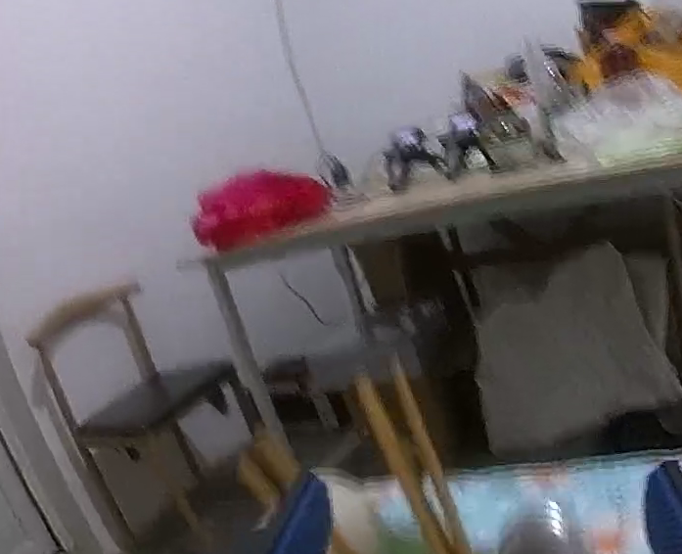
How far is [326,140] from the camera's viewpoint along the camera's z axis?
2637mm

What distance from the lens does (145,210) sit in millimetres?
1897

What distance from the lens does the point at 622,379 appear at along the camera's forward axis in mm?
1413

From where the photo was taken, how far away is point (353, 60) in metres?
2.458

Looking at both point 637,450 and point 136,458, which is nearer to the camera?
point 637,450

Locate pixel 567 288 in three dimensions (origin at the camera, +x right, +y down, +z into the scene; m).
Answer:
(0.571, 0.025, 1.457)

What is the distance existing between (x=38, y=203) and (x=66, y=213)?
9.8 cm

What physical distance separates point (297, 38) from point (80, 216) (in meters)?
1.368

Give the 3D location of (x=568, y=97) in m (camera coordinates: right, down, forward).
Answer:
(0.463, -0.389, 1.169)

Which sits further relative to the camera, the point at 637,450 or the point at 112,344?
the point at 112,344

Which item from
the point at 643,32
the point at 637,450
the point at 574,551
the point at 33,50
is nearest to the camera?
the point at 574,551

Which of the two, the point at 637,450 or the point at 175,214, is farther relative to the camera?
the point at 175,214

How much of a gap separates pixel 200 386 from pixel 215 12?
1.556 meters

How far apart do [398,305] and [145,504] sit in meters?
0.983

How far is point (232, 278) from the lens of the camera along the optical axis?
83.87 inches

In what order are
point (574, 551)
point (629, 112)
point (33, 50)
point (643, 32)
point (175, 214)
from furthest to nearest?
point (175, 214)
point (33, 50)
point (643, 32)
point (629, 112)
point (574, 551)

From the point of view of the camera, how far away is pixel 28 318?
151.8cm

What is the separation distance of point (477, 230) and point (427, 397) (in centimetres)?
90.6

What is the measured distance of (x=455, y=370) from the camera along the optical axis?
1431 millimetres

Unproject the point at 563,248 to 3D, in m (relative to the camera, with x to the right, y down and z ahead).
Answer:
(0.689, -0.097, 1.797)

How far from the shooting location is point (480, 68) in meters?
2.168

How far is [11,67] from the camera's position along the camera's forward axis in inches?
60.56

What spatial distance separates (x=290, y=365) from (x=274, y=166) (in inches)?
32.41
